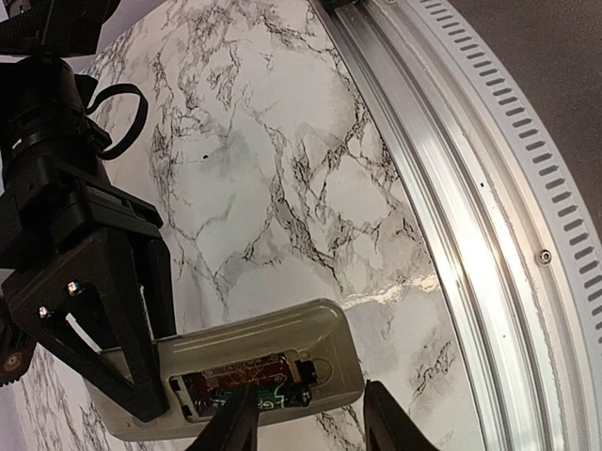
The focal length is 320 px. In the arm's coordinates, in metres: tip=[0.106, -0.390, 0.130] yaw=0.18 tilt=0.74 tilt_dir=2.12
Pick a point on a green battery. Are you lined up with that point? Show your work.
Green battery: pixel (285, 395)
Where the gripper would land, going straight down: (329, 382)
Gap right in the picture ≈ -0.016 m
Gap up in the picture ≈ -0.005 m
Picture right, in the arm's axes = (cos(yaw), sin(yaw)) = (cos(0.18), sin(0.18)) = (0.984, 0.179)
Picture up, in the arm's axes = (-sin(yaw), cos(yaw)) = (-0.179, 0.984)
Move = gap right × picture right + gap up × picture up = -0.016 × (0.984, 0.179) + (-0.005) × (-0.179, 0.984) = (-0.015, -0.008) m
New position = tip + move = (0.106, -0.390) + (-0.015, -0.008) = (0.091, -0.398) m
Length of the move = √((-0.015)² + (-0.008)²) = 0.017 m
Lined up (within 0.02 m)? 0.017 < 0.02, so yes
